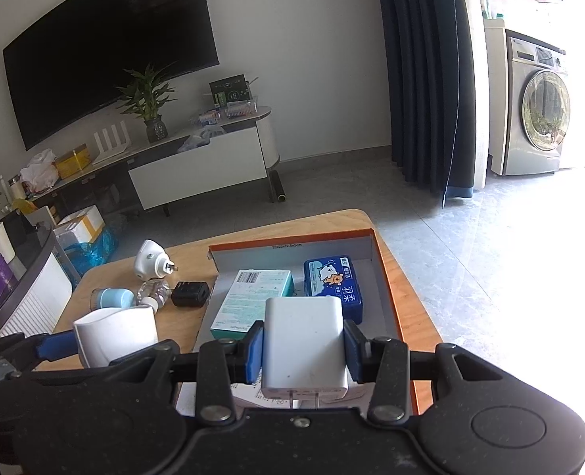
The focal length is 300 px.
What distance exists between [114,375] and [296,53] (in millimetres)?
1612

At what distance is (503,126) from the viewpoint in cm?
115.6

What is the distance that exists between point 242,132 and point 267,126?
0.654 feet

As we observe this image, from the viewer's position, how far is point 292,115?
1526 millimetres

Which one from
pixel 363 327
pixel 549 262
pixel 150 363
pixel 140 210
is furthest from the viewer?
pixel 140 210

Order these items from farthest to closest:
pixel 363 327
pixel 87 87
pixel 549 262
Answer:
pixel 87 87
pixel 549 262
pixel 363 327

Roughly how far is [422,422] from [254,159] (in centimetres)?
121.1

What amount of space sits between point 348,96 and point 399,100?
30.3 centimetres

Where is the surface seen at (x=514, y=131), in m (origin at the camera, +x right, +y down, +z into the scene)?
(1.138, -0.576, 1.143)

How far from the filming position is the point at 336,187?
4.780 ft

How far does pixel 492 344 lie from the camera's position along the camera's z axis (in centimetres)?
60.7

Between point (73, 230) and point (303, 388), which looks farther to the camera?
point (73, 230)

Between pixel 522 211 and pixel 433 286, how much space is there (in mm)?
720

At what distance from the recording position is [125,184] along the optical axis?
4.870 ft

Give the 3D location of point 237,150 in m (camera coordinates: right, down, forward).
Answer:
(-0.225, -0.356, 1.159)

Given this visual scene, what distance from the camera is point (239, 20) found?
1.19m

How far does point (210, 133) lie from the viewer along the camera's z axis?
1162 millimetres

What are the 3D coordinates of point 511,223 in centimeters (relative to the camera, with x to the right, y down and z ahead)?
(90.8, -7.3, 99.0)

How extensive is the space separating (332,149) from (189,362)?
5.548 feet

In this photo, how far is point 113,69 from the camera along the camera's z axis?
1157 mm

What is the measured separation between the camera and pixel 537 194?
3.718 feet

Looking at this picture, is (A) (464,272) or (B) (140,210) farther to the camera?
(B) (140,210)

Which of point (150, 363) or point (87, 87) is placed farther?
point (87, 87)
